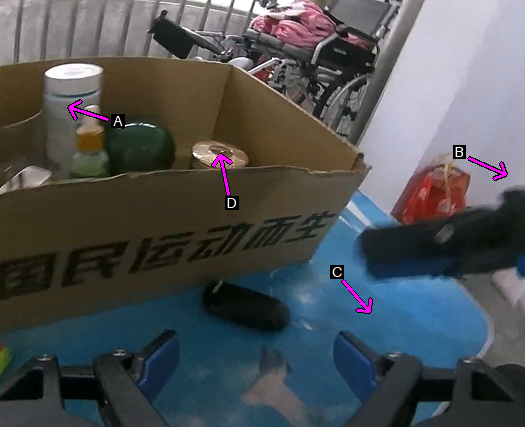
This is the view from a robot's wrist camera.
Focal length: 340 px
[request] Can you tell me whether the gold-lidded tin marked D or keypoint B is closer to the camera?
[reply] the gold-lidded tin marked D
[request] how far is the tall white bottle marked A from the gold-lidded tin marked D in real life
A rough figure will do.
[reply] 15 cm
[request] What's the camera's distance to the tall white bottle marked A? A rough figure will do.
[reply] 25 cm
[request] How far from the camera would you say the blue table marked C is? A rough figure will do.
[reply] 28 cm
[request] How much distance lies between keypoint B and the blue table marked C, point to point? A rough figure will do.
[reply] 144 cm
